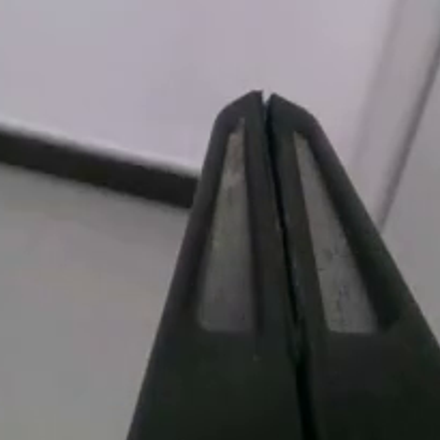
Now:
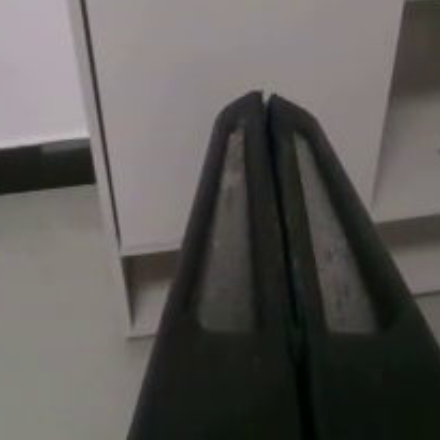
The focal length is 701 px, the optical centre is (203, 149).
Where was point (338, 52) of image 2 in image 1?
out of view
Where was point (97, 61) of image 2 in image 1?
[409, 167]
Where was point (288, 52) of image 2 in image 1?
out of view
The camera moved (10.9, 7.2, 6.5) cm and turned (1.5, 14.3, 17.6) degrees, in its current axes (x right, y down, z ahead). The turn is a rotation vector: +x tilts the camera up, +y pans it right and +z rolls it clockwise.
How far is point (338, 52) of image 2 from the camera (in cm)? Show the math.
Same point in image 1: out of view, so can't triangulate
Estimated depth ≈ 60.5 cm
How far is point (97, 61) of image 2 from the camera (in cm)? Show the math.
Same point in image 1: (409, 167)
Lens distortion: small
Without the rotation = (409, 167) rotated by (-1.5, -14.3, -17.6) degrees = (230, 150)
Shift in x = 230 − 97 = 133 px
Pixels from centre = 230 − 203 = 27 px
Depth = (focal length × move right − pixels from centre × move ahead) ÷ shift = (701 × 10.9 − 27 × 6.5) ÷ 133 = (7640.9 − 175.5) ÷ 133 = 7465.4 ÷ 133 = 56.1 cm
